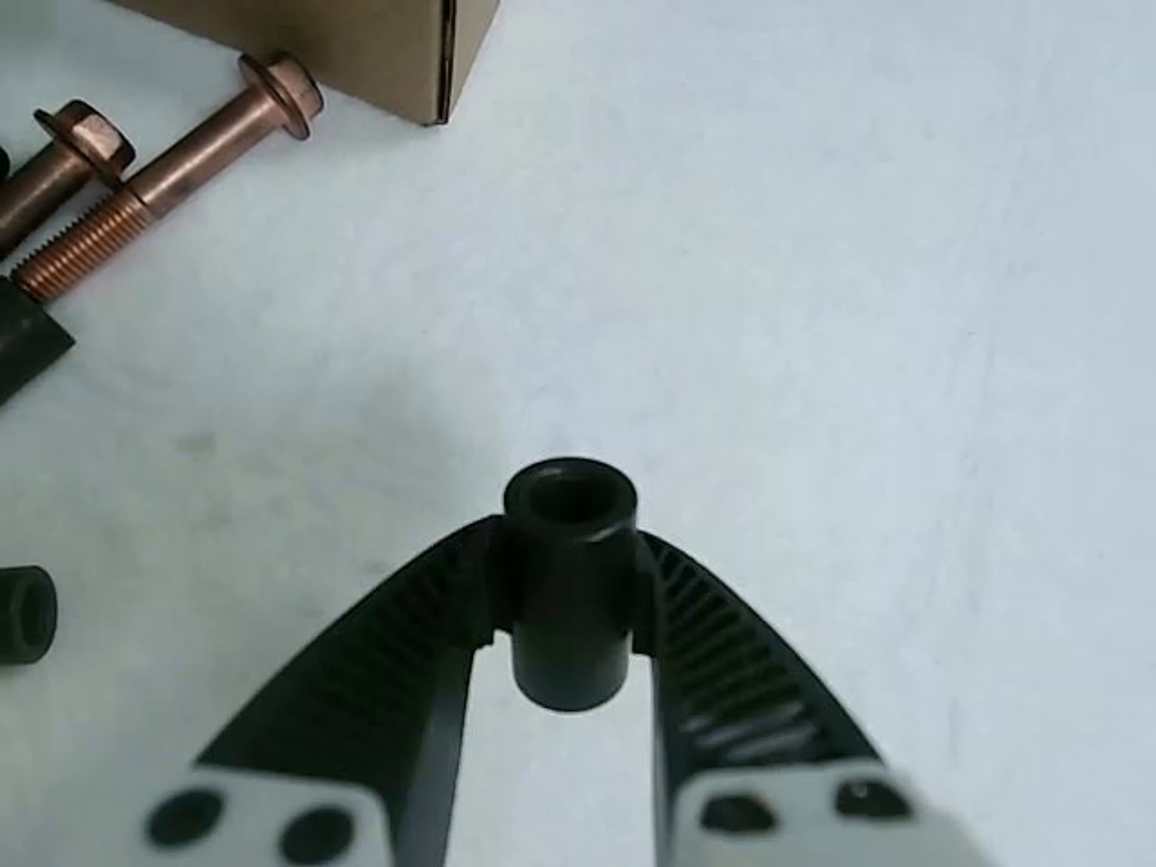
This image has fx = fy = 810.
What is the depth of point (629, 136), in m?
0.219
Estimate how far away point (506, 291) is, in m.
0.200
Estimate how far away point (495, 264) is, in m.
0.201
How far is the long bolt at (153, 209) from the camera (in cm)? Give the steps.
Real size ≈ 7.1 cm
Edges: (68, 290), (304, 69)
Size in the image = sqrt((304 - 68)^2 + (290 - 69)^2) = 323 px
Depth = focal length * real size / size in the image = 810 * 7.1 / 323 = 17.8 cm
